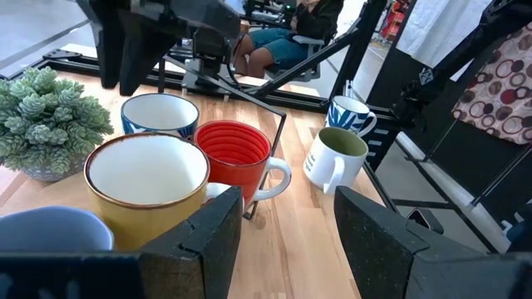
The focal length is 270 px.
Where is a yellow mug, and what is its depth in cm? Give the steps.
Position in the image: (146, 169)
Endpoints: (99, 210), (197, 147)
Span in pixels = √((197 − 99)² + (210 − 147)²) = 117 px
True span ≈ 9.3 cm
Depth = focal length × true span / span in pixels = 270 × 9.3 / 117 = 21.5 cm
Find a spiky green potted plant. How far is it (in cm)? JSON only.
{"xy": [54, 120], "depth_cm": 33.0}
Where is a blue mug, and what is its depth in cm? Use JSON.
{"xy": [155, 112], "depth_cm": 31.6}
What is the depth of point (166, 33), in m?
0.223
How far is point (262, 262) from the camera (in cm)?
35.3
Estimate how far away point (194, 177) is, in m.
0.230
